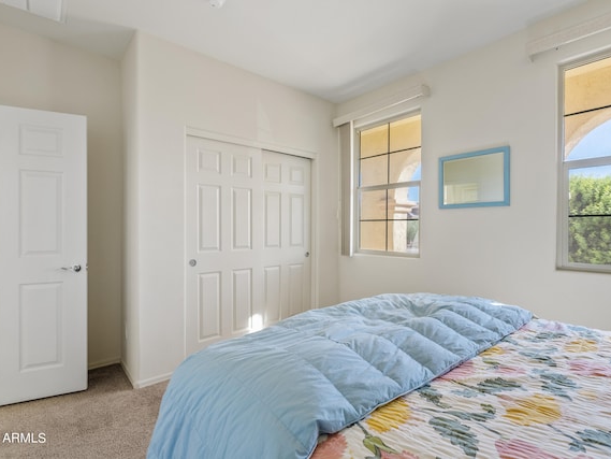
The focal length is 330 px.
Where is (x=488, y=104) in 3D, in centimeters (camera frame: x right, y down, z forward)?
(143, -98, 256)

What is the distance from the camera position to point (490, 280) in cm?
253

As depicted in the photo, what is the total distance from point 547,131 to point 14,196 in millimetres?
3608

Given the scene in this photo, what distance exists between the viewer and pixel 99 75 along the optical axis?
2800 mm

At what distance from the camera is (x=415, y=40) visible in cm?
254

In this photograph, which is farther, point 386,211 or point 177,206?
point 386,211

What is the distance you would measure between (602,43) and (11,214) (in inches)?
155

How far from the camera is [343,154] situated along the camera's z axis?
3716 mm

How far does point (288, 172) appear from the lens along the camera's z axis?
3472 millimetres

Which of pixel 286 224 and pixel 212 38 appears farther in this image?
pixel 286 224

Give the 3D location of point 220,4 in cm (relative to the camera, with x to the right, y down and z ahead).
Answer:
(-54, -144, 213)

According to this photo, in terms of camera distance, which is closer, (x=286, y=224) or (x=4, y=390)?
(x=4, y=390)

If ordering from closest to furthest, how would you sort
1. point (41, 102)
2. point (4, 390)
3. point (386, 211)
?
point (4, 390) → point (41, 102) → point (386, 211)

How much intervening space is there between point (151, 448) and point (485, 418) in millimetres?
1056

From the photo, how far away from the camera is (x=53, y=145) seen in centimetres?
230

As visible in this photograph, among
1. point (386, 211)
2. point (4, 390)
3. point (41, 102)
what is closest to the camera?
point (4, 390)

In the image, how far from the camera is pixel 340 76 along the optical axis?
3163mm

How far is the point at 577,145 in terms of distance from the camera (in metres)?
2.21

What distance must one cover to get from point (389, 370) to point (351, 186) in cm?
281

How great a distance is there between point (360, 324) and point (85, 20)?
2739mm

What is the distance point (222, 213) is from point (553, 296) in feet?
8.56

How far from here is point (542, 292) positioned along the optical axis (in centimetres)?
227

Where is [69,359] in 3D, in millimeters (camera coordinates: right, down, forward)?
(-1644, 905, 2333)
